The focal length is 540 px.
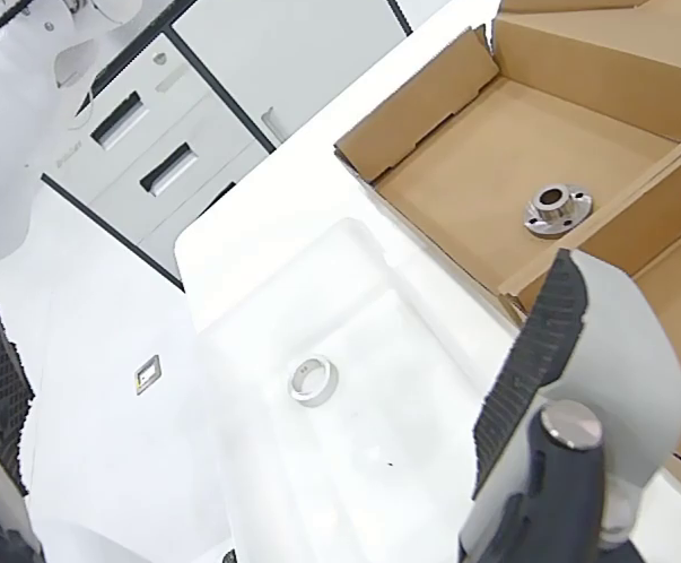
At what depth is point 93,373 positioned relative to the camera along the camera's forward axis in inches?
82.70

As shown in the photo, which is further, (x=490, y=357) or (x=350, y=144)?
(x=350, y=144)

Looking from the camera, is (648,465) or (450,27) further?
(450,27)

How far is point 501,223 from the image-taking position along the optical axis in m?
0.520

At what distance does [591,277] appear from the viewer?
9.4 centimetres

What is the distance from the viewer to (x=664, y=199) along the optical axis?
0.396 meters

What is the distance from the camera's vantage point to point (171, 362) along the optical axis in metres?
1.830

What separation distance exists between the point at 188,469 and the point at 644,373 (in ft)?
5.182

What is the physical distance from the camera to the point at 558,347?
0.089 m

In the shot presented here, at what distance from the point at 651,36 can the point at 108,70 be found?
817mm

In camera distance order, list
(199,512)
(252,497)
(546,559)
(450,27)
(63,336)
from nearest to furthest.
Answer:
1. (546,559)
2. (252,497)
3. (450,27)
4. (199,512)
5. (63,336)

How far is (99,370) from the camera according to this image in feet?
6.850

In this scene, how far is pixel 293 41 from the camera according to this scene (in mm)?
1004

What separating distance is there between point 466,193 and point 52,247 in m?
3.381

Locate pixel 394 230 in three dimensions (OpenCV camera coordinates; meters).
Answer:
(0.048, -0.053, 0.593)

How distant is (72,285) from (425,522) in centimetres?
279.9

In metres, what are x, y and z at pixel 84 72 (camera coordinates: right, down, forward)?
(-0.230, -0.182, 0.450)

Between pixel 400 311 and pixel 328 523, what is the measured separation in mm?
197

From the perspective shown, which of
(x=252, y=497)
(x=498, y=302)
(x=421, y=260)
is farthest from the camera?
(x=421, y=260)

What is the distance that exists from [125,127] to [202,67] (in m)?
0.179

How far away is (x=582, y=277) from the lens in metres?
0.094

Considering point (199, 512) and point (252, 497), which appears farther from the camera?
point (199, 512)

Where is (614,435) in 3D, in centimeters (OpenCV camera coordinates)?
(3.9, 2.3, 8.3)
